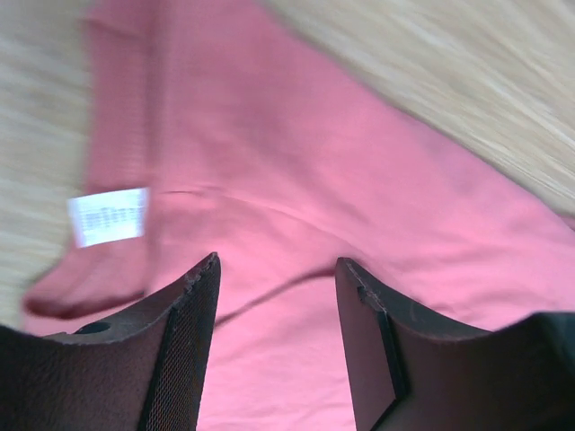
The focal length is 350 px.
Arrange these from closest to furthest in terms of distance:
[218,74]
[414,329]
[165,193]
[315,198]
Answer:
1. [414,329]
2. [218,74]
3. [165,193]
4. [315,198]

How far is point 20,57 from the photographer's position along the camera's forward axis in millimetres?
149

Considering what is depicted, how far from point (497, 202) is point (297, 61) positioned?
18.1 centimetres

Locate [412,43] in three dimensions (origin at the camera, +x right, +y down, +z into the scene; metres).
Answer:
(0.067, -0.093, 0.188)

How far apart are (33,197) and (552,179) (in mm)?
338

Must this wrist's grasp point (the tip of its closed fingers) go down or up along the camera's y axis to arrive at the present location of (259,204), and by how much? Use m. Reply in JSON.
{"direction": "up", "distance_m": 0.026}

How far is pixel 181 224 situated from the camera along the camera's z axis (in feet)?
0.667

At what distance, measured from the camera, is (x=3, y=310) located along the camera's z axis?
0.202m

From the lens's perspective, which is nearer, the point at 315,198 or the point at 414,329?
the point at 414,329

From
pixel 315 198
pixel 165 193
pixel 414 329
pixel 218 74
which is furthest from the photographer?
pixel 315 198

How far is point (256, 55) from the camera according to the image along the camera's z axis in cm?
17.1

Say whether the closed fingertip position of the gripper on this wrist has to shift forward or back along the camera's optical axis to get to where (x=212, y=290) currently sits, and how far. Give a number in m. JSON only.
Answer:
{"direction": "back", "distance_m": 0.018}

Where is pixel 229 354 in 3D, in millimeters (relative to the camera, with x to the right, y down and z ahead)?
(-44, 102, 262)

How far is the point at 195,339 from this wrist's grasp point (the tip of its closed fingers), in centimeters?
5.4

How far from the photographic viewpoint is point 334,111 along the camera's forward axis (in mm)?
194

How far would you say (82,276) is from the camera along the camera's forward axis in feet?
0.667

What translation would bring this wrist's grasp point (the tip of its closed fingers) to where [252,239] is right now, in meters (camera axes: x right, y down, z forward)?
(-0.019, -0.005, 0.071)

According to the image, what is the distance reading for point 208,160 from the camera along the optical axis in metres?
0.190

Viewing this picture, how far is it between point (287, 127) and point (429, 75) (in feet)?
0.284

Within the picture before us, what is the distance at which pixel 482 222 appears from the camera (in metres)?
0.262

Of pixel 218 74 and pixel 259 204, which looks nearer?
pixel 218 74

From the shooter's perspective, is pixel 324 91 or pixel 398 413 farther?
pixel 324 91

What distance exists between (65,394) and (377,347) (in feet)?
0.211

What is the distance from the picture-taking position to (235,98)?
0.178 m

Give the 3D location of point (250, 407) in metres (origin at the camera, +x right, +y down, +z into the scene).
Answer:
(-0.033, 0.162, 0.299)

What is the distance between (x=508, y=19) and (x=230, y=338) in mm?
266

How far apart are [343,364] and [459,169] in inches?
7.28
